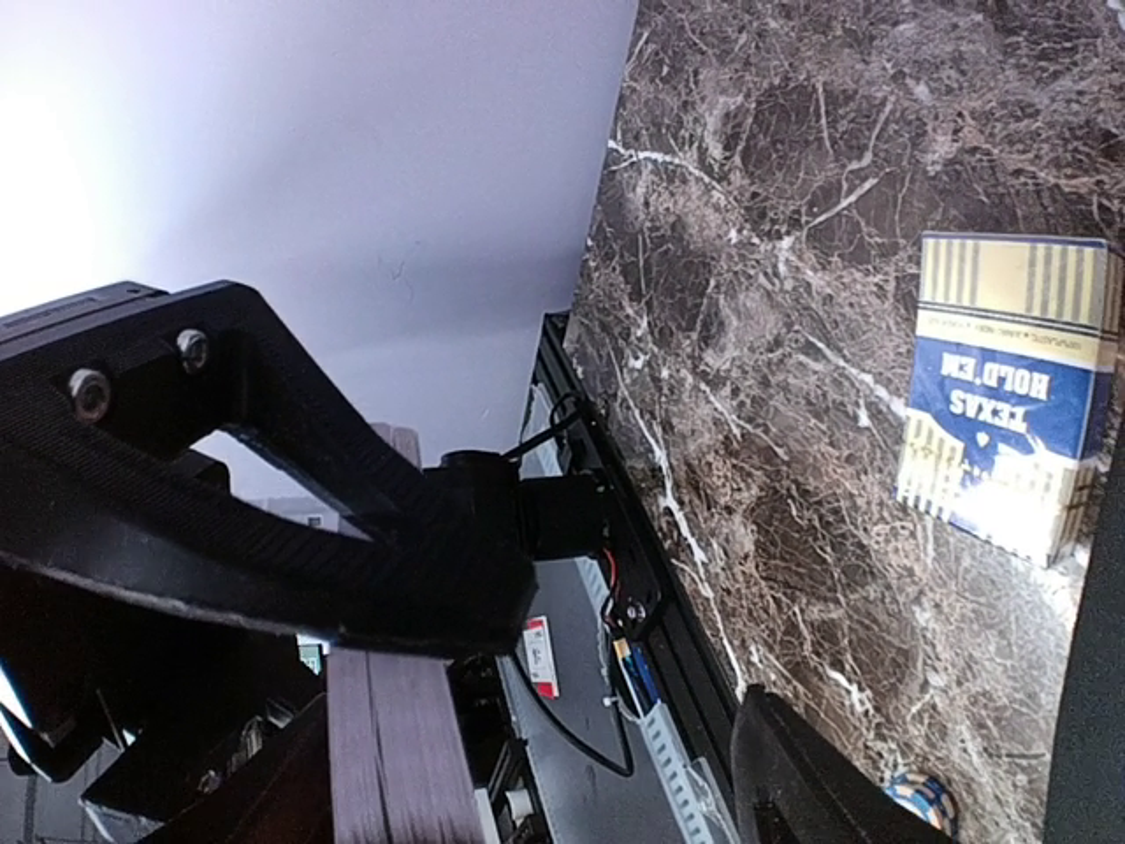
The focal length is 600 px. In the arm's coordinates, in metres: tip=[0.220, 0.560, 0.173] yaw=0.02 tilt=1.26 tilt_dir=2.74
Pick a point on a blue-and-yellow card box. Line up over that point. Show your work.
Blue-and-yellow card box: at (1016, 312)
Going straight down, the gripper lands at: (1024, 575)
Offset right in the picture ≈ 0.003 m
Offset up in the picture ≈ 0.081 m
Picture right, in the arm's axes = (cos(yaw), sin(yaw)) = (cos(0.02), sin(0.02)) = (1.000, 0.020)
Picture up, in the arm's axes = (-sin(yaw), cos(yaw)) = (-0.020, 1.000)
Move = offset right × picture right + offset up × picture up = 0.003 × (1.000, 0.020) + 0.081 × (-0.020, 1.000) = (0.001, 0.081) m
New position = tip + move = (0.220, 0.560) + (0.001, 0.081) = (0.221, 0.641) m
Length of the move = √(0.001² + 0.081²) = 0.081 m
Lined up before moving (within 0.02 m)? 0.081 ≥ 0.02, so no
